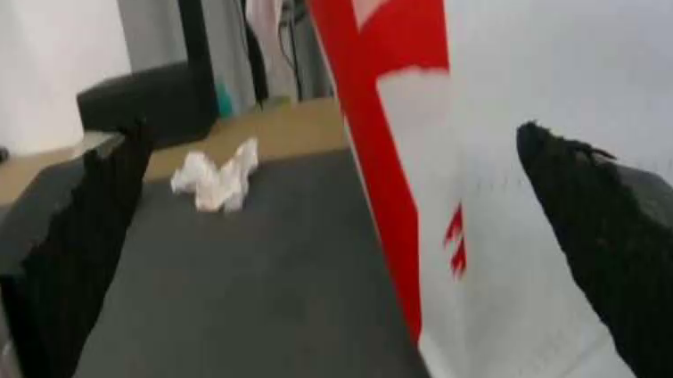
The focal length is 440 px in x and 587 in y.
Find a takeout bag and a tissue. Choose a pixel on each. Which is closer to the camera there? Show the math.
Takeout bag: at (510, 36), depth ~ 15.9 cm
Tissue: at (217, 178), depth ~ 50.4 cm
Depths: 15.9 < 50.4
Closer to the camera: takeout bag
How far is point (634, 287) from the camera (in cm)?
8.4
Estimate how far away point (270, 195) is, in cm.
48.8
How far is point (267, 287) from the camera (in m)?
0.348
